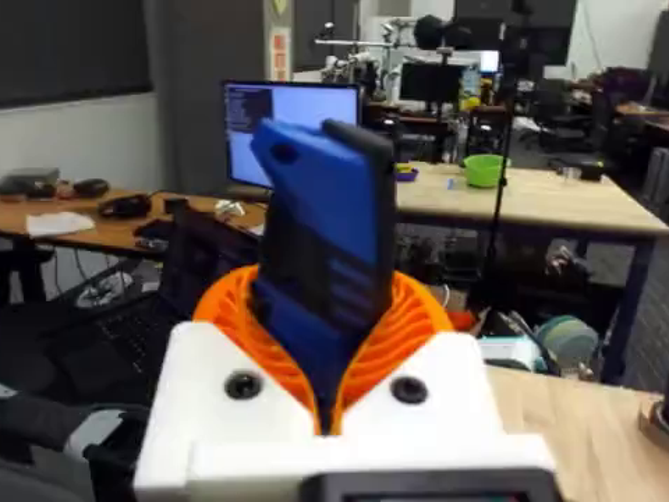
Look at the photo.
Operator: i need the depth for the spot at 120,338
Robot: approximately 0.925 m
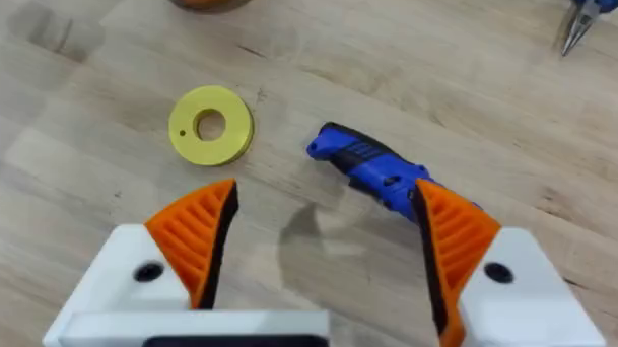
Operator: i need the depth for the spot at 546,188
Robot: approximately 0.392 m
